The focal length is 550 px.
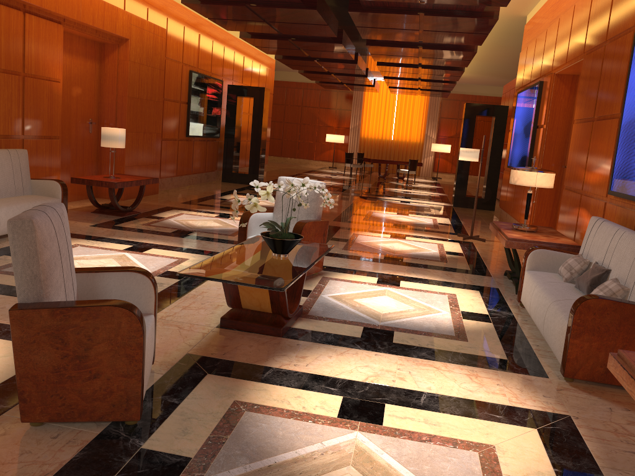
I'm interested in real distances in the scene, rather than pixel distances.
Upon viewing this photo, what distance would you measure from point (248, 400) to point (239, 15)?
766 cm

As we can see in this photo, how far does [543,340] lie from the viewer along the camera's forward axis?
14.2ft

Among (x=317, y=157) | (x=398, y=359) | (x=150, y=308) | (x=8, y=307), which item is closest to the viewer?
(x=150, y=308)

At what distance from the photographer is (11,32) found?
22.3ft

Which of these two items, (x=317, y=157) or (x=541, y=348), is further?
(x=317, y=157)

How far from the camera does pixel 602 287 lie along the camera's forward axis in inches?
153

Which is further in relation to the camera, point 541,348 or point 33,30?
point 33,30

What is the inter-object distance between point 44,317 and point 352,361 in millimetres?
1915

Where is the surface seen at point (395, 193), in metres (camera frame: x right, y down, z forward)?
(2.21, -0.65, 15.59)

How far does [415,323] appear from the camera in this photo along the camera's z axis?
4.45 meters

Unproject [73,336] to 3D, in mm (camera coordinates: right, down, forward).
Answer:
(-1085, 535, 2444)

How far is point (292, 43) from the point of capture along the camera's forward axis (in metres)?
11.6

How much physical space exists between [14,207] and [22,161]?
2.99ft

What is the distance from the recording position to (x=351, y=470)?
240 centimetres

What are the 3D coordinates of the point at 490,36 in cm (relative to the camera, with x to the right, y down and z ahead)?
(423, -439, 1341)

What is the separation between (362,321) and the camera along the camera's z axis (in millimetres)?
4370

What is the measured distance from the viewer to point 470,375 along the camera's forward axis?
3.53m

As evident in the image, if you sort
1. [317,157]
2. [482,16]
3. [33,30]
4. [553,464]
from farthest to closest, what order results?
[317,157] > [482,16] > [33,30] > [553,464]

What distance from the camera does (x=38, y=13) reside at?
23.8ft

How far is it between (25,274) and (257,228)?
3270mm

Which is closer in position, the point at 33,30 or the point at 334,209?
the point at 33,30

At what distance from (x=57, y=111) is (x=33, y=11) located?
1348 millimetres

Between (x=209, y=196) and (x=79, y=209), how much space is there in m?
3.20
